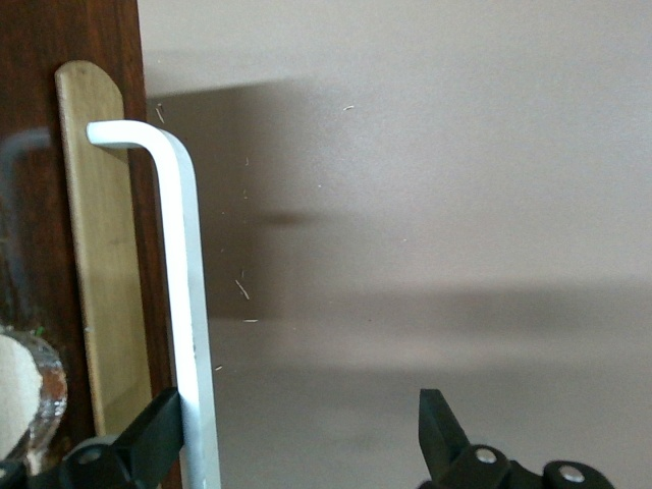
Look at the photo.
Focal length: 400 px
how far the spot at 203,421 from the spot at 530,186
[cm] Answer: 23 centimetres
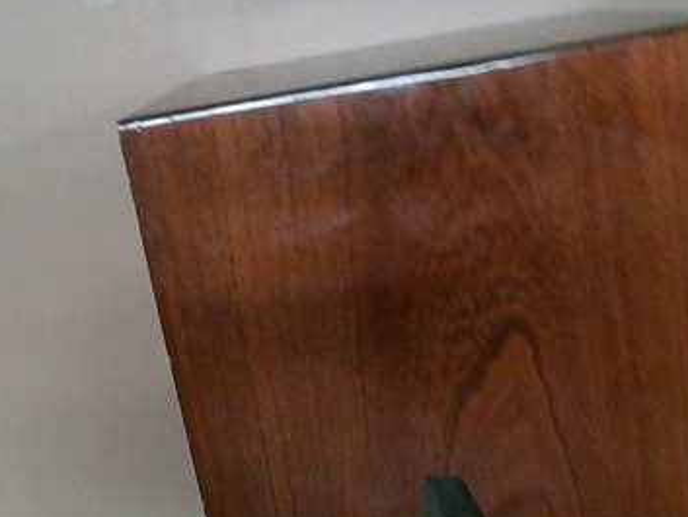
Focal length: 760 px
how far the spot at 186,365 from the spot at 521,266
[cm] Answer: 16 centimetres
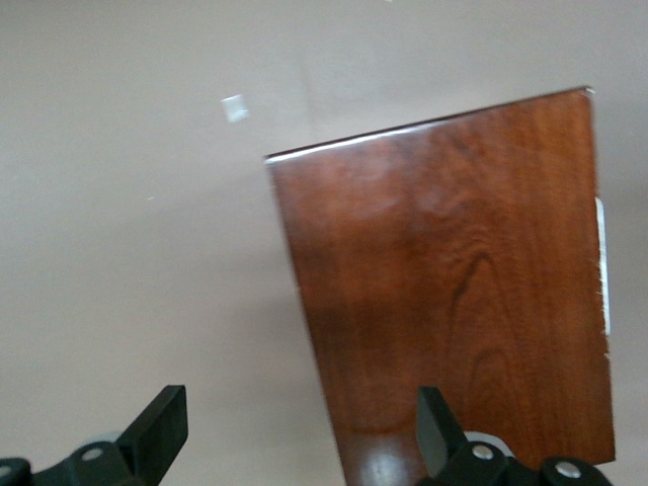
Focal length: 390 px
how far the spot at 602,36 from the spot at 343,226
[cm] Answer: 43 centimetres
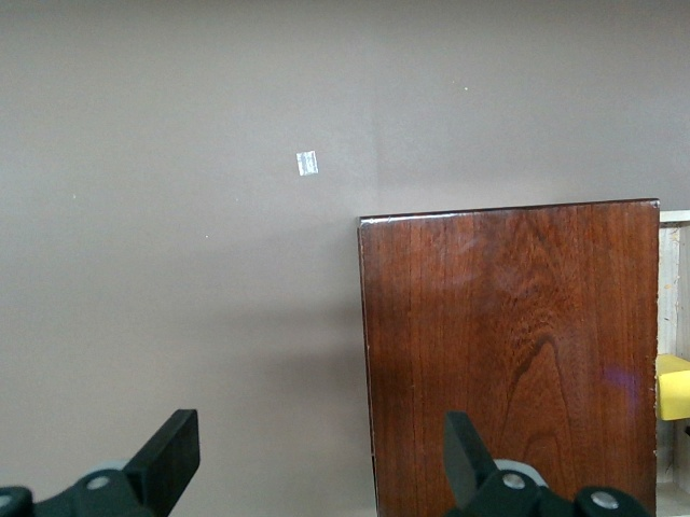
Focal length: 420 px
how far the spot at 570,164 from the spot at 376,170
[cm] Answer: 26 centimetres
